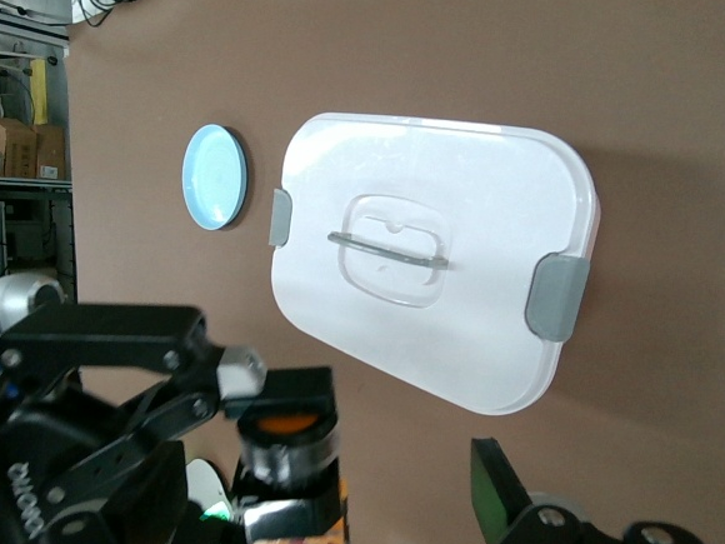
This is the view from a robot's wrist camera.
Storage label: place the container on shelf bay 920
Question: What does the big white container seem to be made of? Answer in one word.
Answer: Plastic

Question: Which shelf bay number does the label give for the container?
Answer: The label gives shelf bay 920.

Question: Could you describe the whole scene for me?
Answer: A white lidded container with grey clips and a small light blue dish sit on a brown surface. Black robotic gripper parts reach in from the bottom of the view. At the left edge there are shelves holding cardboard boxes in the background.

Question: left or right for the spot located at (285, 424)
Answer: left

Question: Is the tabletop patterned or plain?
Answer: Plain, solid brown

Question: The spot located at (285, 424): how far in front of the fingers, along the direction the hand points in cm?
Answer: 7.8

